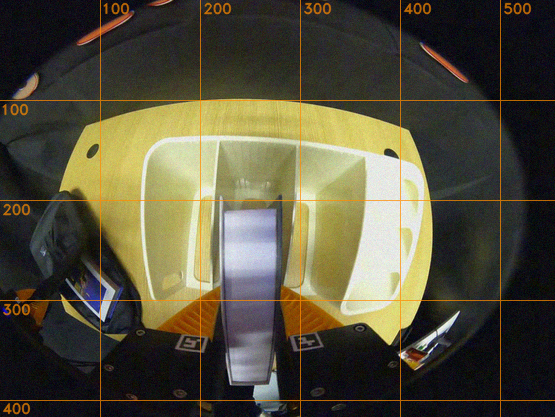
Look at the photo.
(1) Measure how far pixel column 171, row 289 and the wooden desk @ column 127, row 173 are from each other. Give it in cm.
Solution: roughly 31.7 centimeters
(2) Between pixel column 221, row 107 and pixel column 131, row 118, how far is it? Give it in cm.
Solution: roughly 28.2 centimeters
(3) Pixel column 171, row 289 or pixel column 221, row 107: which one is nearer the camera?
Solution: pixel column 171, row 289
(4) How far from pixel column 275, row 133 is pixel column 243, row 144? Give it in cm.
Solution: roughly 22.8 centimeters
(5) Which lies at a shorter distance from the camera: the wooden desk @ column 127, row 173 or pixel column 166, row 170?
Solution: pixel column 166, row 170
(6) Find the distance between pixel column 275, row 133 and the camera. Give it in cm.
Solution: roughly 37.3 centimeters
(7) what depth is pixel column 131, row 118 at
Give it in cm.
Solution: roughly 35.0 centimeters
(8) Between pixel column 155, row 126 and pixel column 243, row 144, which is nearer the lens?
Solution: pixel column 243, row 144
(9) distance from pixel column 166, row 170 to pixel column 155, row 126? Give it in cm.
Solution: roughly 28.7 centimeters
